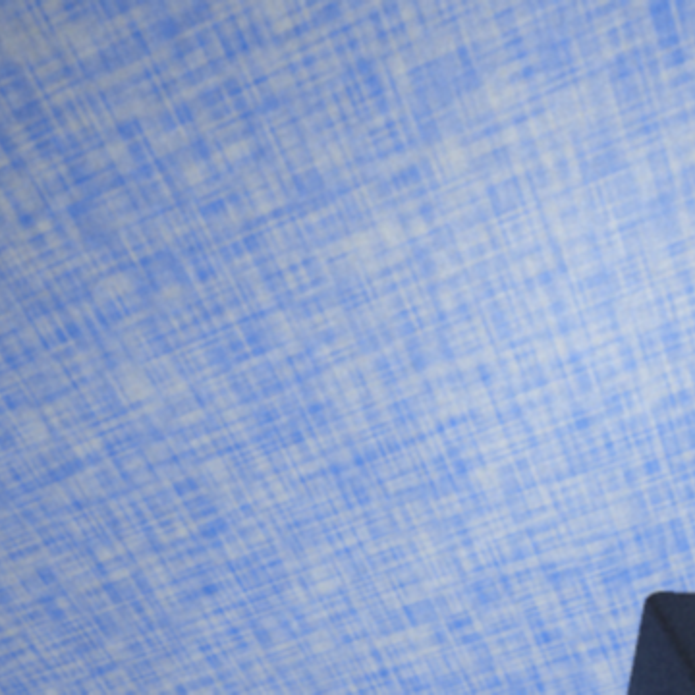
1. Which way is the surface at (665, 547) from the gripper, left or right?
Right for the surface at (665, 547).
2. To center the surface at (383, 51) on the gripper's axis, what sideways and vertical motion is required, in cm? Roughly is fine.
Translate 1 centimetre to the right and 7 centimetres up.
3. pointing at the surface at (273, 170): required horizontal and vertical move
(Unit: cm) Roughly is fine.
I'd say 1 centimetre to the left and 5 centimetres up.
